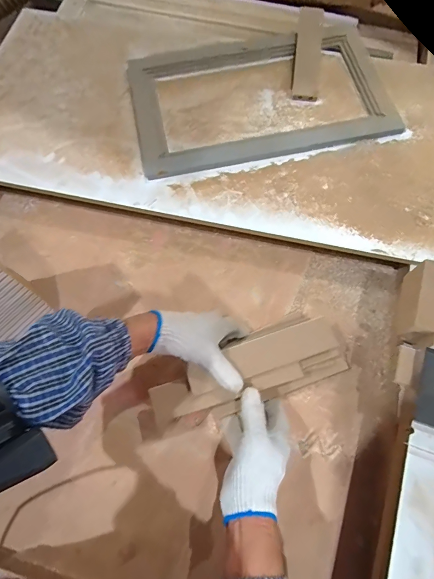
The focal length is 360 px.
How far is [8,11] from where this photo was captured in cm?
88.0

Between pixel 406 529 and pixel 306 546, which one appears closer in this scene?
pixel 406 529

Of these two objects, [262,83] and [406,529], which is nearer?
[406,529]

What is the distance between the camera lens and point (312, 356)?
46.7cm

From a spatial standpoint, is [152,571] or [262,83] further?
[262,83]

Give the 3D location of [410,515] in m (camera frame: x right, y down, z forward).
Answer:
(0.198, 0.231, 0.366)

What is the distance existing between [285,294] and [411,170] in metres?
0.283

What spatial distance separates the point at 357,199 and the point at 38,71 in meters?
0.628

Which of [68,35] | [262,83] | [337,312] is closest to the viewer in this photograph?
[337,312]

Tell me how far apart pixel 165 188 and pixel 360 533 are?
0.550 m

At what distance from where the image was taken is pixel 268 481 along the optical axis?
0.365 m

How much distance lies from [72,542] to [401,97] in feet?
2.757

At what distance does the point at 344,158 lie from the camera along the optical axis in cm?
58.3

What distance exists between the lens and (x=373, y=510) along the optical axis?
45.3 centimetres

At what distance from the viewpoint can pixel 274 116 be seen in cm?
61.9

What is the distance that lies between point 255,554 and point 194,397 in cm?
17.3

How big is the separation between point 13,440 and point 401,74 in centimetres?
79.0

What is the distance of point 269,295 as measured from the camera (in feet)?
1.846

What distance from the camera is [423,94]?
2.027 ft

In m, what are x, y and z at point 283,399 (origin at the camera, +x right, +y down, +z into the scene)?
(0.093, 0.154, 0.502)

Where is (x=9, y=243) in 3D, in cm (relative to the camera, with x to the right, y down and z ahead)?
(-35.0, -7.7, 60.3)

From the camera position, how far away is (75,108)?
2.091 ft

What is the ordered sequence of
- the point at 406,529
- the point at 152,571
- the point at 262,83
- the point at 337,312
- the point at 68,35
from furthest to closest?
1. the point at 68,35
2. the point at 262,83
3. the point at 337,312
4. the point at 152,571
5. the point at 406,529
